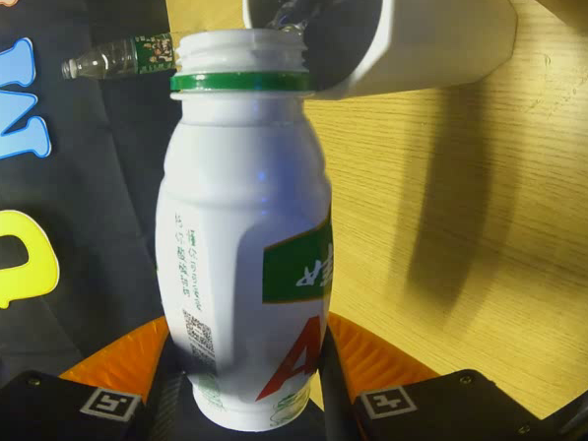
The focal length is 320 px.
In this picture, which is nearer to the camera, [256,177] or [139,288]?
[256,177]

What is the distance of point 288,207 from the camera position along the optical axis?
0.255 feet

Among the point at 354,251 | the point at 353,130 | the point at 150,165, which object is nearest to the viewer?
the point at 353,130

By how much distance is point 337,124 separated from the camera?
23.9 centimetres

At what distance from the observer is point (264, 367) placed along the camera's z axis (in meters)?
0.098

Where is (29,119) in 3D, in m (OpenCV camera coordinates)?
(-0.646, -0.262, 0.535)

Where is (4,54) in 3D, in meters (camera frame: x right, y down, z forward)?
(-0.730, -0.457, 0.426)

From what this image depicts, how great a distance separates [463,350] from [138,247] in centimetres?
79.8

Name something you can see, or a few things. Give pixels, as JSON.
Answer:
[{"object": "cup", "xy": [374, 0]}]

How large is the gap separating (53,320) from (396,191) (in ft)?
3.179

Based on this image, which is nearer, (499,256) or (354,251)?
(499,256)

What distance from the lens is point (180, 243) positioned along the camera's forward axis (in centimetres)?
8.1

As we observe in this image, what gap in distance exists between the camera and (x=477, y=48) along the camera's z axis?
91 mm

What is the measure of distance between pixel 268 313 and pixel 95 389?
0.200 feet

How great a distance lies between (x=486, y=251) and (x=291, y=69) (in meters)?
0.164

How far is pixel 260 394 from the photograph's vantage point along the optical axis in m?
0.106

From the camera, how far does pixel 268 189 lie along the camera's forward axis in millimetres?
75

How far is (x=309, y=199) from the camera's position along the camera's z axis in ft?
0.268
